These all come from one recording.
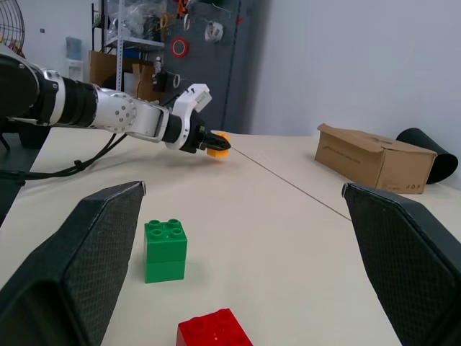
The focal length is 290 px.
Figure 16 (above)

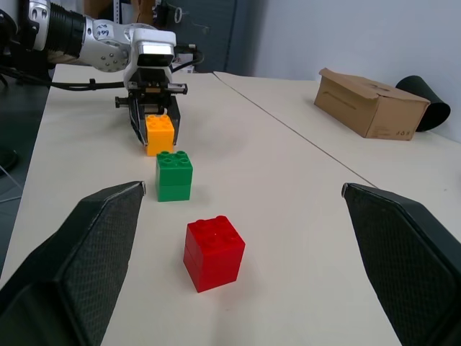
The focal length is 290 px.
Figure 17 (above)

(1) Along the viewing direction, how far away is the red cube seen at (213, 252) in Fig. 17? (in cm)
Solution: 18.3 centimeters.
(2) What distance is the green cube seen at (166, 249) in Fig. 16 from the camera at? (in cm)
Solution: 22.0 centimeters.
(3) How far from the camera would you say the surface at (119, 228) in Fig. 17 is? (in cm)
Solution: 7.9 centimeters.
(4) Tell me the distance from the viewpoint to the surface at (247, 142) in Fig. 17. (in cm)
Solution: 43.0 centimeters.
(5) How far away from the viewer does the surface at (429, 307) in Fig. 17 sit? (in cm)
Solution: 6.0 centimeters.
